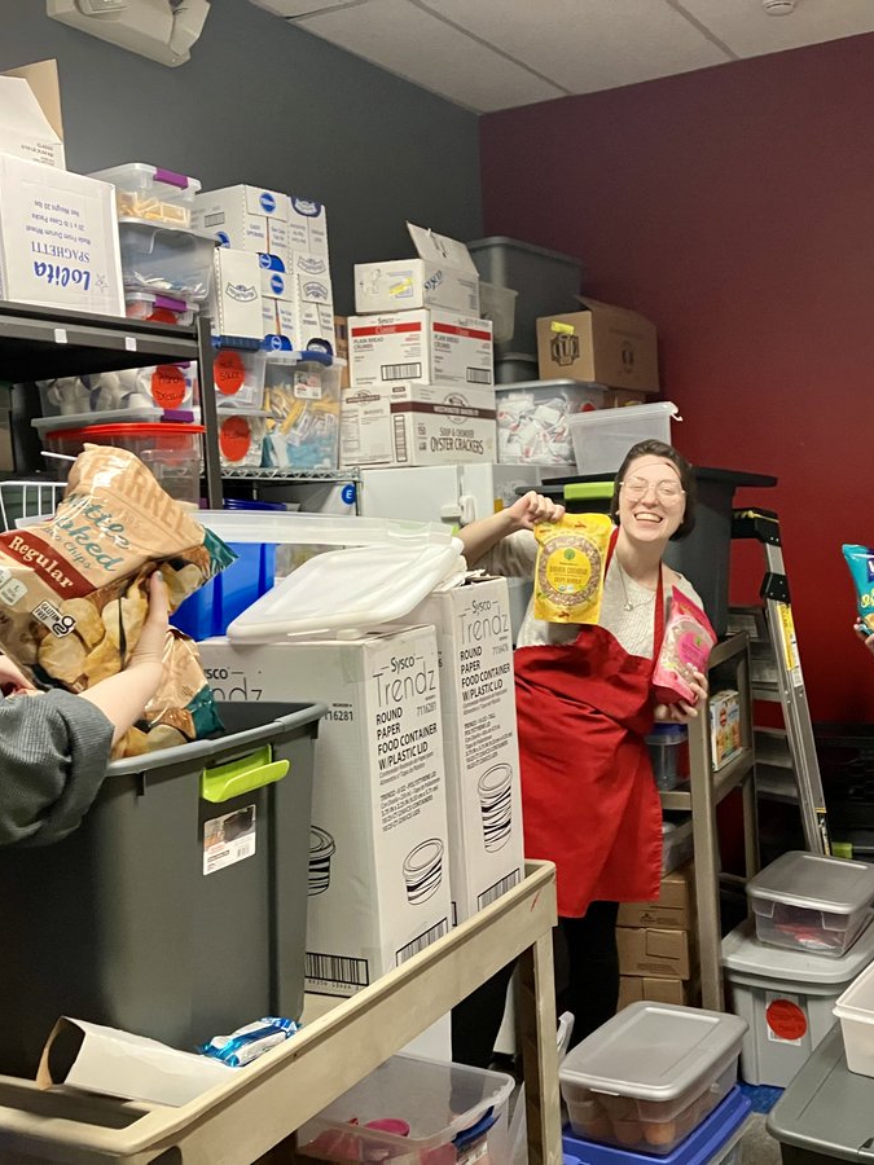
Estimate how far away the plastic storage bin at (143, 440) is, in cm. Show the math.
Edges: (43, 452), (203, 465)
Physical size ≈ 33.5 cm
Size in pixels = √((203 - 43)² + (465 - 452)²) = 161 px
Focal length ≈ 1180 px
Depth = focal length × physical size / size in pixels = 1180 × 33.5 / 161 = 245.5 cm
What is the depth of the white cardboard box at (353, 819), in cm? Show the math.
Edges: (320, 641), (343, 997)
Physical size ≈ 37.3 cm
Size in pixels = √((343 - 320)² + (997 - 641)²) = 357 px
Depth = focal length × physical size / size in pixels = 1180 × 37.3 / 357 = 123.3 cm
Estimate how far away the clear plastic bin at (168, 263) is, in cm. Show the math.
Edges: (120, 253), (214, 271)
Physical size ≈ 22.8 cm
Size in pixels = √((214 - 120)² + (271 - 253)²) = 96 px
Depth = focal length × physical size / size in pixels = 1180 × 22.8 / 96 = 280.2 cm
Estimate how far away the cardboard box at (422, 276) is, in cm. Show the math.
Edges: (353, 274), (479, 275)
Physical size ≈ 39.4 cm
Size in pixels = √((479 - 353)² + (275 - 274)²) = 126 px
Depth = focal length × physical size / size in pixels = 1180 × 39.4 / 126 = 369.0 cm
